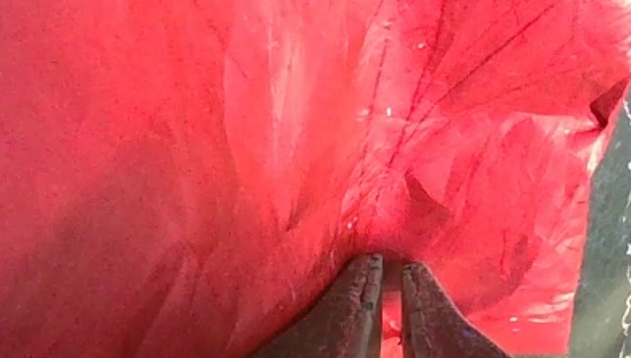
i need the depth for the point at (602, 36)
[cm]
13.1 centimeters
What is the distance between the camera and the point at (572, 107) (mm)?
137 millimeters
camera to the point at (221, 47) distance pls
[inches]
4.3 inches
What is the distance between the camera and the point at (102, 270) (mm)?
111 millimeters
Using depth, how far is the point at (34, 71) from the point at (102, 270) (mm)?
33 millimeters
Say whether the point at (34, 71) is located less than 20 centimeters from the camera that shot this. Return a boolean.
True
